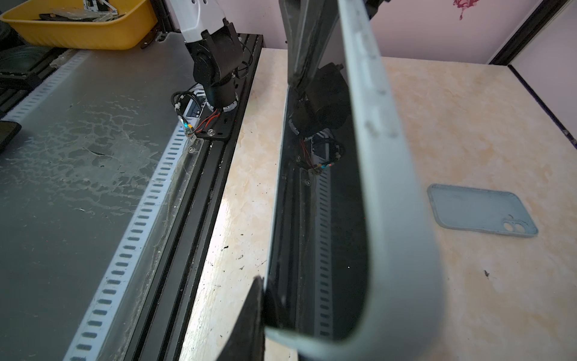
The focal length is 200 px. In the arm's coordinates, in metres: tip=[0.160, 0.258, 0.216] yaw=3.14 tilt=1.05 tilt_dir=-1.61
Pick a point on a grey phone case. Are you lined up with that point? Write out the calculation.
Grey phone case: pixel (477, 209)
Where the gripper would land if lowered vertically: (269, 304)
Gap right in the picture ≈ 0.350 m
Gap up in the picture ≈ 0.124 m
Picture right, in the arm's axes = (cos(yaw), sin(yaw)) = (cos(3.14), sin(3.14)) = (-1.000, 0.002)
Picture up, in the arm's axes = (-sin(yaw), cos(yaw)) = (-0.002, -1.000)
Move = gap right · picture right + gap up · picture up = 0.350 · (-1.000, 0.002) + 0.124 · (-0.002, -1.000) = (-0.350, -0.123) m
Goal = tip + move = (0.160, 0.258) + (-0.350, -0.123) = (-0.190, 0.135) m
Length of the move = √((-0.350)² + (-0.123)²) = 0.371 m
Lined up (within 0.02 m)? 0.371 ≥ 0.02, so no
